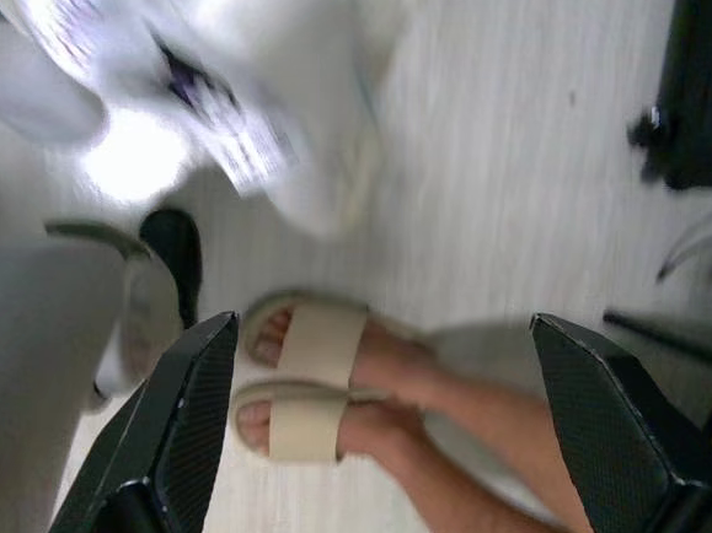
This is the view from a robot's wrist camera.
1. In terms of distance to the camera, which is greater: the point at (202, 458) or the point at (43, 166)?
That would be the point at (43, 166).
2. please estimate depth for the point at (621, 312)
It's about 77.3 centimetres away.
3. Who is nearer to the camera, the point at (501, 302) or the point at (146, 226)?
The point at (146, 226), I think.
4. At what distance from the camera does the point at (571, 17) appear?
67.2 centimetres from the camera.
